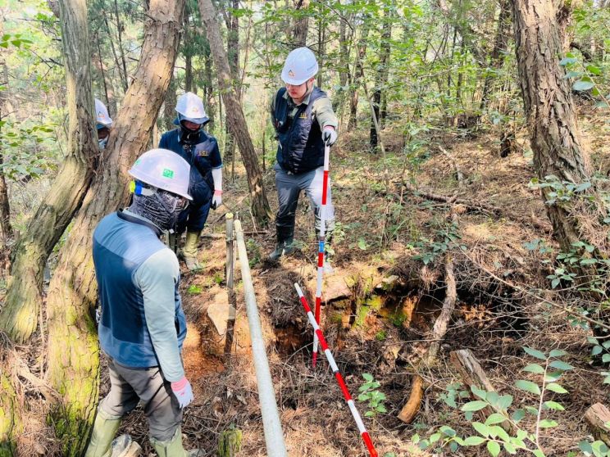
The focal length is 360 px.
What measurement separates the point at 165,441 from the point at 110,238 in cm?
138

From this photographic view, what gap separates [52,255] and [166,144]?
124 inches

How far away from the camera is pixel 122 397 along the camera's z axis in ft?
7.84

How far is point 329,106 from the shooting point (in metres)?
3.75

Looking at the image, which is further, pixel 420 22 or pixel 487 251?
pixel 420 22

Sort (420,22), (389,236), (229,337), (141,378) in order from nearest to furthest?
(141,378)
(229,337)
(389,236)
(420,22)

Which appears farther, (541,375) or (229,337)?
(229,337)

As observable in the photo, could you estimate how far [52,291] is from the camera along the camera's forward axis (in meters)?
2.77

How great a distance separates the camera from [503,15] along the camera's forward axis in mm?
7245

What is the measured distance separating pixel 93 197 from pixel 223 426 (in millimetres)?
2290

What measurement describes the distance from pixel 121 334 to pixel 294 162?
255 cm

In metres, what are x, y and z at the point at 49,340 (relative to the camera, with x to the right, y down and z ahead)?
(-1.91, 0.84, 2.70)

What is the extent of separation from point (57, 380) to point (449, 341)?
367cm

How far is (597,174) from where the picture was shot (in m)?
3.25

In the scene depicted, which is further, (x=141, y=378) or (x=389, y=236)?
(x=389, y=236)

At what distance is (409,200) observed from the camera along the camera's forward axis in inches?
219

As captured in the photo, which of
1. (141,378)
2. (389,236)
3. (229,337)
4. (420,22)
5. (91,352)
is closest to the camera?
(141,378)

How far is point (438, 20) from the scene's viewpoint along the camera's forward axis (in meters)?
7.99

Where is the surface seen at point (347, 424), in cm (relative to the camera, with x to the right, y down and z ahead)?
(38, 176, 323)

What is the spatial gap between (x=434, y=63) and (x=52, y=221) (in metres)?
5.43

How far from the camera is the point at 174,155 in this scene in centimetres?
213

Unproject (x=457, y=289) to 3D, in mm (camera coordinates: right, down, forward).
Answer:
(1819, 726, 4291)

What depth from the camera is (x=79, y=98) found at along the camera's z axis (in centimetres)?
306
